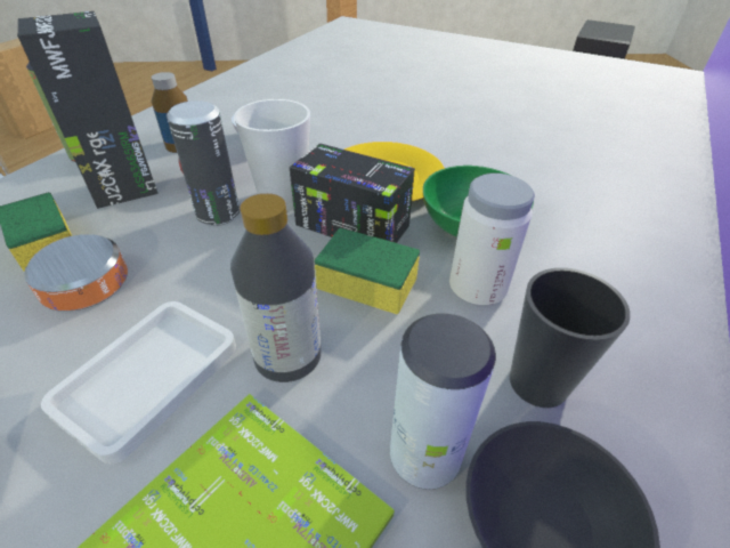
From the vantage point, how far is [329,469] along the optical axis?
0.327 meters

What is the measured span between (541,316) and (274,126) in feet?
1.327

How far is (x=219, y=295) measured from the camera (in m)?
0.468

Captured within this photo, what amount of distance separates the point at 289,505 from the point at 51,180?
1.849 feet

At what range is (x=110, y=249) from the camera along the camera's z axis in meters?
0.464

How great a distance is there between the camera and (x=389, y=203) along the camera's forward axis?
0.467 meters

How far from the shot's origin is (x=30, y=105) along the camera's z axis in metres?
2.310

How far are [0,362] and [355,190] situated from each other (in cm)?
35.9

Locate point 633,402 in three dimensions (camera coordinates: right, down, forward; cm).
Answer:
(22.4, 10.7, 38.2)

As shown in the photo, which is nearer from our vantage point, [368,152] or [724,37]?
[368,152]

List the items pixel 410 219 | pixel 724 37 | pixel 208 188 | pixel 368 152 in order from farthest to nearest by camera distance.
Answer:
pixel 724 37 → pixel 368 152 → pixel 410 219 → pixel 208 188

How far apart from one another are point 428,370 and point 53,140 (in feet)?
9.004

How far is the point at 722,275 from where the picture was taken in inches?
19.64

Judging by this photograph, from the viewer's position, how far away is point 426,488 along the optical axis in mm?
323

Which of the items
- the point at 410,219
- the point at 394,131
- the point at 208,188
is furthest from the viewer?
the point at 394,131

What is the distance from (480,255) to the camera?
0.415 metres

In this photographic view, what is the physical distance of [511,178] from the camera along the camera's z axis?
0.410m

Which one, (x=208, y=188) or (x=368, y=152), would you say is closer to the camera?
(x=208, y=188)

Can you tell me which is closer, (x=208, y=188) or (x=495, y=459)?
(x=495, y=459)

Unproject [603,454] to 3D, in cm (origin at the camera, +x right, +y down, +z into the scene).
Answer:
(16.4, 12.4, 31.5)

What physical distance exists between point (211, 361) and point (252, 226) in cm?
15.0

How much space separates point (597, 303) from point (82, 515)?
398 millimetres

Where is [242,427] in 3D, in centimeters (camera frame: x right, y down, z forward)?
(-9.4, 11.7, 35.0)
